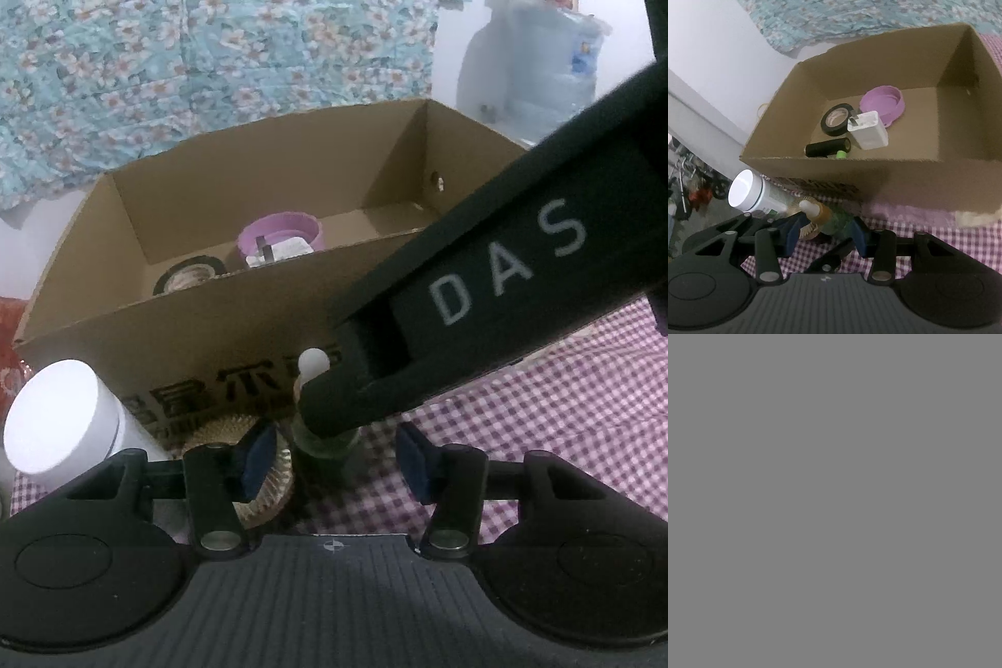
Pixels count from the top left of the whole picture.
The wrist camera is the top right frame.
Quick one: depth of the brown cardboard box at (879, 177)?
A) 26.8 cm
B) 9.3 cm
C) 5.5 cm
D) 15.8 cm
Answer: D)
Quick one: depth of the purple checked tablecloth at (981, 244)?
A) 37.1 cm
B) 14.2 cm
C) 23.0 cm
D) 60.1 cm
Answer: B)
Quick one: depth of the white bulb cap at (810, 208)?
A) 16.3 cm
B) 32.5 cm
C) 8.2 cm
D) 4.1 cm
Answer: A)
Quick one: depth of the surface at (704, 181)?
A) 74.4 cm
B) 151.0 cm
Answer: B)
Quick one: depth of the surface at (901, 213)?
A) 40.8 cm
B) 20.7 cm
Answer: B)
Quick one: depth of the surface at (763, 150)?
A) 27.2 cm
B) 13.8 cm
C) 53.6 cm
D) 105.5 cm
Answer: A)
